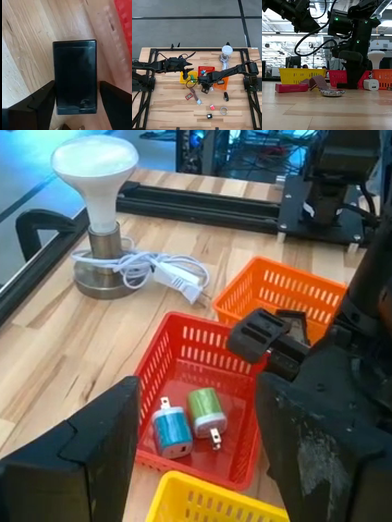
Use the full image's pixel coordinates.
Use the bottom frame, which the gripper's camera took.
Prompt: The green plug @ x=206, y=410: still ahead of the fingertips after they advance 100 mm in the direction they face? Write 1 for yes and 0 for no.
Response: 1

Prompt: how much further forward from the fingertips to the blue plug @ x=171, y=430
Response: About 6.1 in.

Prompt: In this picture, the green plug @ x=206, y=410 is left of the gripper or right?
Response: Right.

